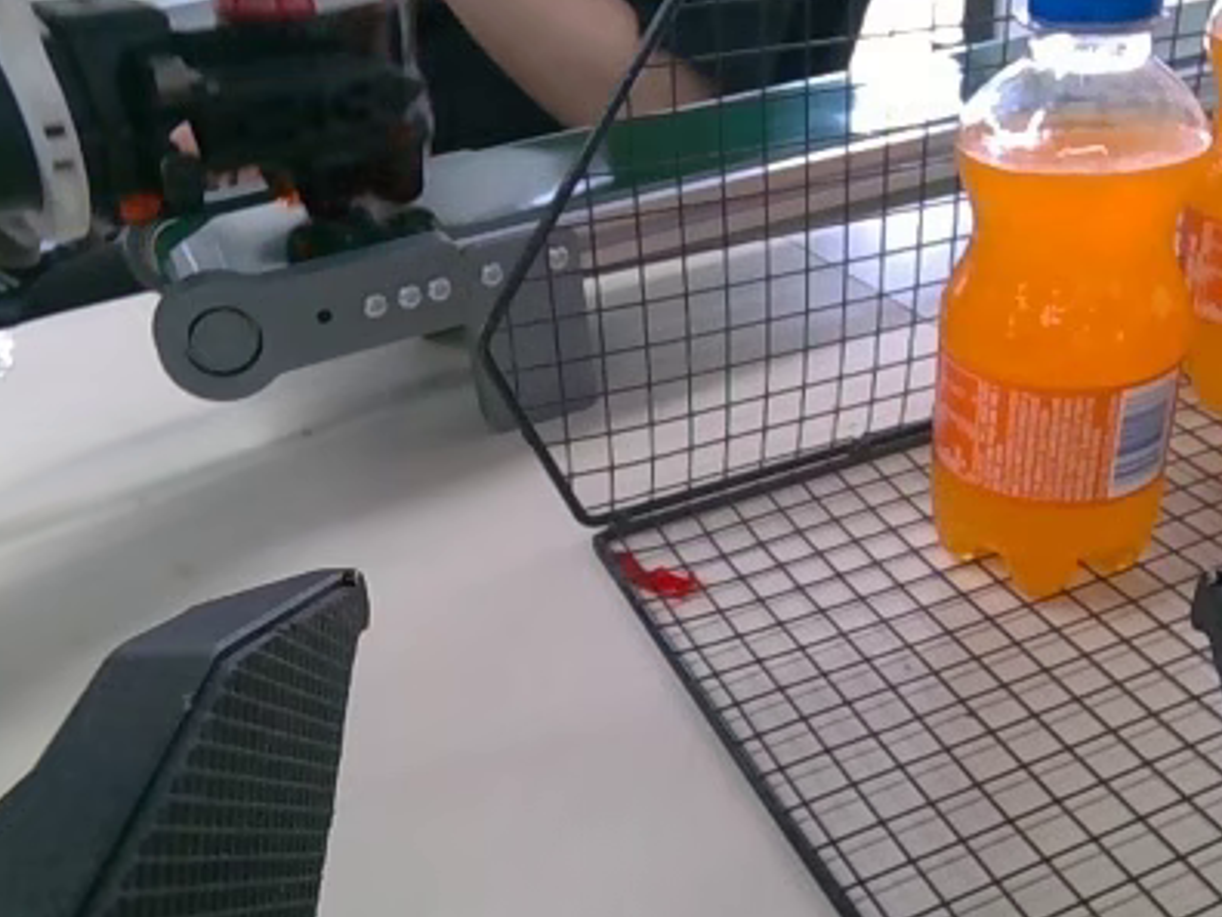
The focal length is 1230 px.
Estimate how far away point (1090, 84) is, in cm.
27.3
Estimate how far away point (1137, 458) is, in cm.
30.9
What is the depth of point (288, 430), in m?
0.464
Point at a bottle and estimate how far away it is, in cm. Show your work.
Pixel: (1084, 143)
Edge pixels: (966, 254), (1178, 272)
Span in pixels = √((1178 - 966)² + (272 - 254)²) = 213 px
True span ≈ 5.0 cm
Depth = focal length × true span / span in pixels = 1230 × 5.0 / 213 = 28.9 cm
